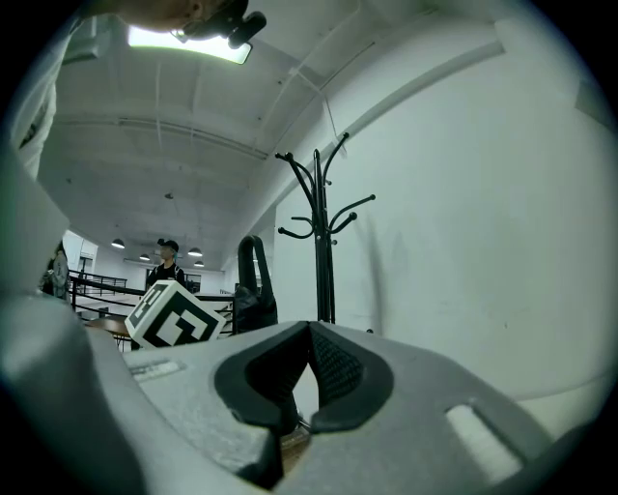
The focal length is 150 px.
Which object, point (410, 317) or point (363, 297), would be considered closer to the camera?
point (410, 317)

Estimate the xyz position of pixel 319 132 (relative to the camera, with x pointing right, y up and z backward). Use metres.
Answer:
(0.089, 1.042, -1.131)

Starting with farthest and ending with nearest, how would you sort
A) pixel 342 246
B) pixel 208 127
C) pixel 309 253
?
pixel 208 127 → pixel 309 253 → pixel 342 246

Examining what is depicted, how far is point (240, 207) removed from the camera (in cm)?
386.0

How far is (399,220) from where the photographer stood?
0.566m

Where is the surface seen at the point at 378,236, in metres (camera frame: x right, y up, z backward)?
(0.319, 0.050, -0.640)

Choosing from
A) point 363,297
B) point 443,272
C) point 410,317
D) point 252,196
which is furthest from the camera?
point 252,196

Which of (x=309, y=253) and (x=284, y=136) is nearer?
(x=309, y=253)

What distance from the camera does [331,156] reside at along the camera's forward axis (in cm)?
50.3

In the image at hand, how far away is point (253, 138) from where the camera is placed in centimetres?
205.2

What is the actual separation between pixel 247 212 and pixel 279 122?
1.863m

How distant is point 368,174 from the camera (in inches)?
28.55

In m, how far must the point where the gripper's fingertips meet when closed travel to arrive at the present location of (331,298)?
0.351

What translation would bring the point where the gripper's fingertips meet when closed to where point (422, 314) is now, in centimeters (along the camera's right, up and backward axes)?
(42.2, -19.6, -32.2)

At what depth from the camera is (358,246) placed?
723 millimetres

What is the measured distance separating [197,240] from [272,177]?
6.036 meters

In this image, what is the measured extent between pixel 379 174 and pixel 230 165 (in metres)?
3.267

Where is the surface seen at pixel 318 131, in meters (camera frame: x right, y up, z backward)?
(0.081, 1.071, -1.149)

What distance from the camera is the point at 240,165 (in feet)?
9.091

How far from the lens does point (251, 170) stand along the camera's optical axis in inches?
116.10

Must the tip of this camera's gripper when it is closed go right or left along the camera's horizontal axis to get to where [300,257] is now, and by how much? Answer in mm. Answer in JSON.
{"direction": "left", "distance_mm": 61}

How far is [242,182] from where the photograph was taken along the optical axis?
3.269 metres

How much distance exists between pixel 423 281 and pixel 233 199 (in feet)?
15.223

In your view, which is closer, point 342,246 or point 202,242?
point 342,246

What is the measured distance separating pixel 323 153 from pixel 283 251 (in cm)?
94.5

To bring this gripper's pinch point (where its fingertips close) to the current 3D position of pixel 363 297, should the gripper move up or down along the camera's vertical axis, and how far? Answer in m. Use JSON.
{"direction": "down", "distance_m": 0.185}

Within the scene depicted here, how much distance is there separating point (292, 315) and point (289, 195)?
1183 millimetres
